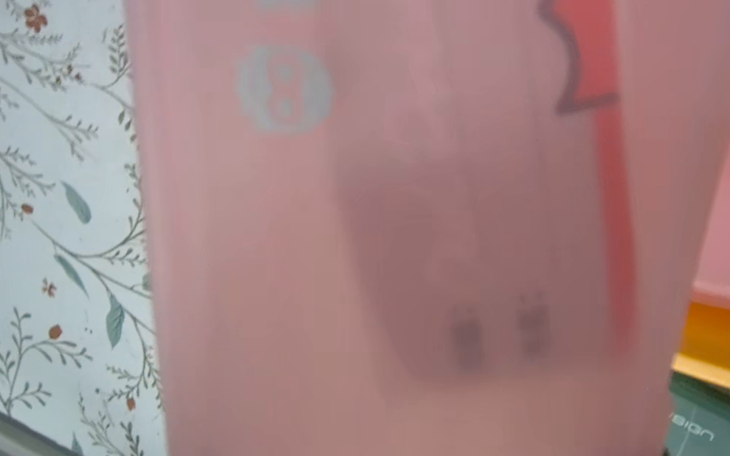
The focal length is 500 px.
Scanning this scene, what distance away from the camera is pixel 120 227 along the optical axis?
11.68 inches

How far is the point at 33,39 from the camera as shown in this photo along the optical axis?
0.292 metres

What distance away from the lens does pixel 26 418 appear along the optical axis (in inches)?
13.74

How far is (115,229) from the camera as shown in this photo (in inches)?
11.75

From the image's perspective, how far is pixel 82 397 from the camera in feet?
1.085

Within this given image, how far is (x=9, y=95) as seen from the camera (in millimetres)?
305

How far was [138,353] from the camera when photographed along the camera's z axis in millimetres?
310
